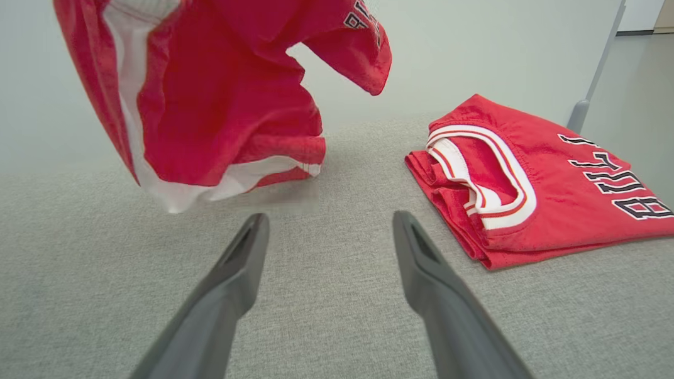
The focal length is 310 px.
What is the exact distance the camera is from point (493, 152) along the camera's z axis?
11.87 inches

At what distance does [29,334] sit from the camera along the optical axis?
7.60 inches

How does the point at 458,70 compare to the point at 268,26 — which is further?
the point at 458,70

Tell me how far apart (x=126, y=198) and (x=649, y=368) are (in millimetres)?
444

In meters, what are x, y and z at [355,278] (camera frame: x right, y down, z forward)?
(0.013, 0.066, 0.230)

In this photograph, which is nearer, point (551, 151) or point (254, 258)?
point (254, 258)

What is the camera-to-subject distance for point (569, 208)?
0.263m

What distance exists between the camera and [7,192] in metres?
0.345

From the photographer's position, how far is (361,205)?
296mm

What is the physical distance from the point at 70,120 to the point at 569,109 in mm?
1270

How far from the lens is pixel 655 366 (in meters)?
0.183

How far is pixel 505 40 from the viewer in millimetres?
738

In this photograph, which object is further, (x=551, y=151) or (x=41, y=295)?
(x=551, y=151)

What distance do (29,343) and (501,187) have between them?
38.7 cm

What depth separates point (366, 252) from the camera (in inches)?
9.84

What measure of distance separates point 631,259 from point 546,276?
0.258 ft

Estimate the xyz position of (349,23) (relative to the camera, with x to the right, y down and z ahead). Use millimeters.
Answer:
(9, -119, 225)
